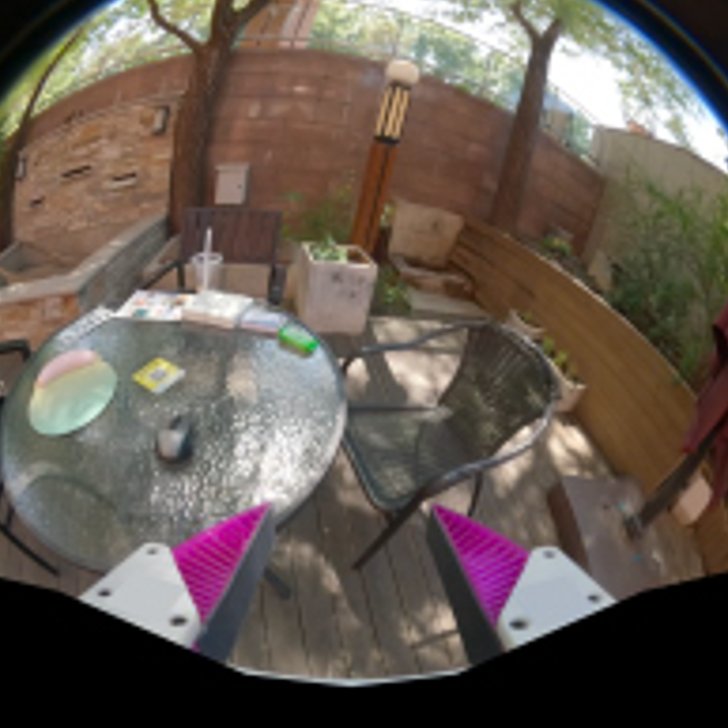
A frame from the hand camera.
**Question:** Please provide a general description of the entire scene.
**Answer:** The photo shows an outdoor patio with a wooden deck, a glass-topped table holding assorted items, and several chairs. Walls, trees and planters surround the seating area, and sunlight casts dappled shadows across it. Two gripper fingers with magenta inner surfaces are visible at the bottom edge.

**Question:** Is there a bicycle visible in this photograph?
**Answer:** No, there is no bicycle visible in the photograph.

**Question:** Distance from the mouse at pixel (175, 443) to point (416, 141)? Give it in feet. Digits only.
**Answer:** 12.6

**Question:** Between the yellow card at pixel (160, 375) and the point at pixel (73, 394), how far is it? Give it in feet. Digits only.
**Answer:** 0.7

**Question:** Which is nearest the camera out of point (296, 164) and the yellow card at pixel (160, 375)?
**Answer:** yellow card at pixel (160, 375)

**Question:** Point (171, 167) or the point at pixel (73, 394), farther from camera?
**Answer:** point (171, 167)

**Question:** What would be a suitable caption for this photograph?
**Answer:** A robotic gripper faces a table and chairs on a sunlit, walled patio.

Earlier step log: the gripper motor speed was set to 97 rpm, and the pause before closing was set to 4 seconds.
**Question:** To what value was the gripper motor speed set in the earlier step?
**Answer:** 97 rpm

